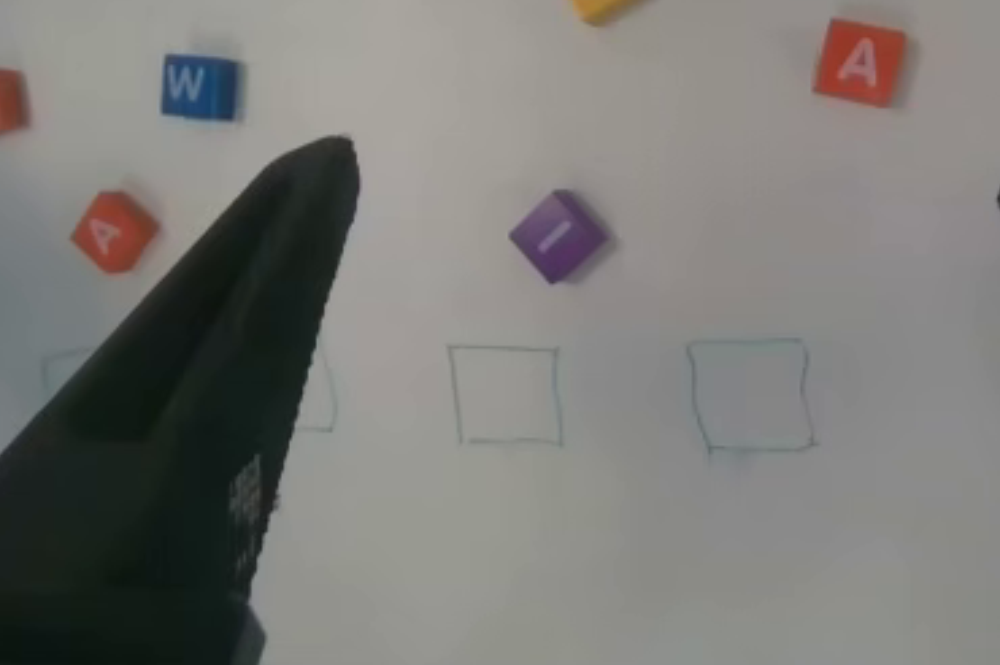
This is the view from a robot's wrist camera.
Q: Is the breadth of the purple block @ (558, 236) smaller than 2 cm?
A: No.
